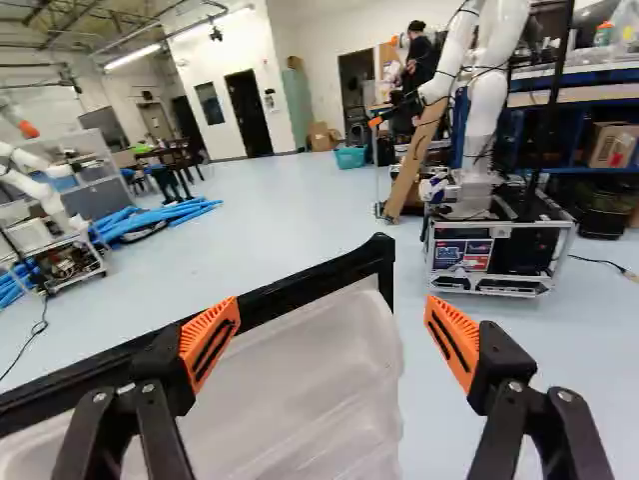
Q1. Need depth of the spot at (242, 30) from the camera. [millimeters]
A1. about 5368 mm

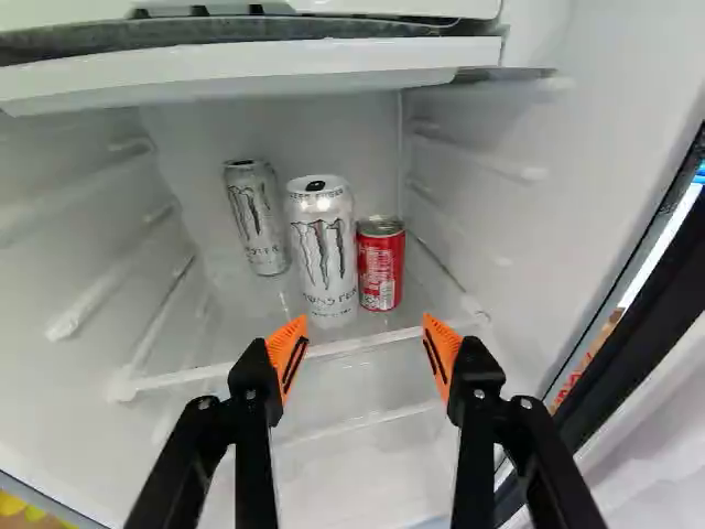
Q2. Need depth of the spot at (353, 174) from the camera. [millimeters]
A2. about 443 mm

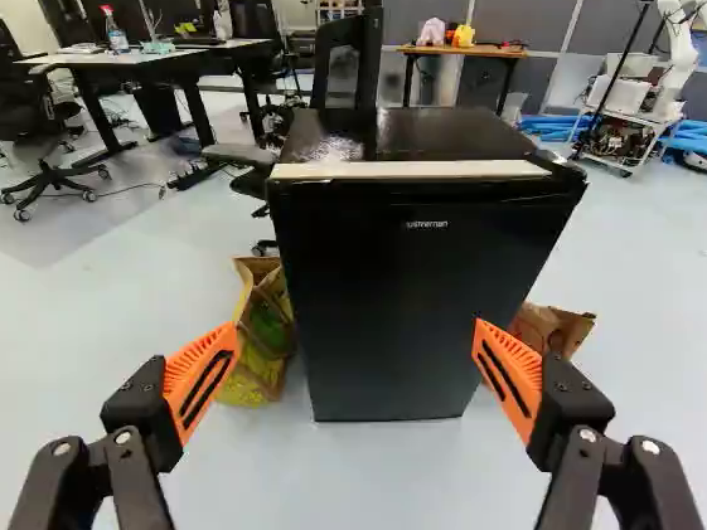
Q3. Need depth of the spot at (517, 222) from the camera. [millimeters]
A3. about 459 mm

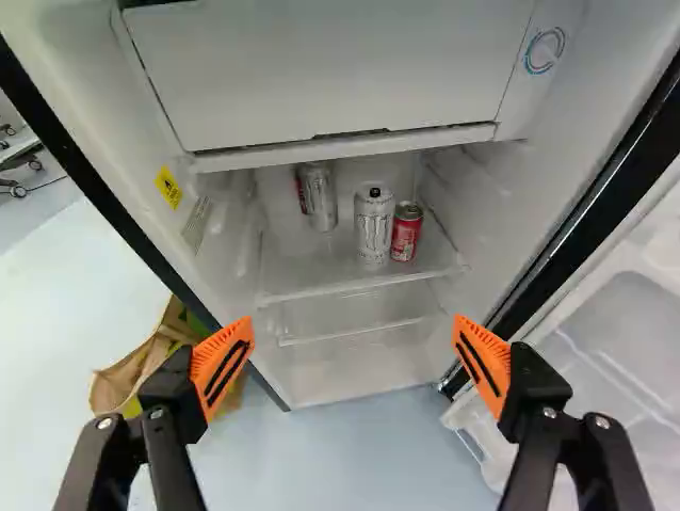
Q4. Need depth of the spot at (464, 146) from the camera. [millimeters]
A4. about 428 mm

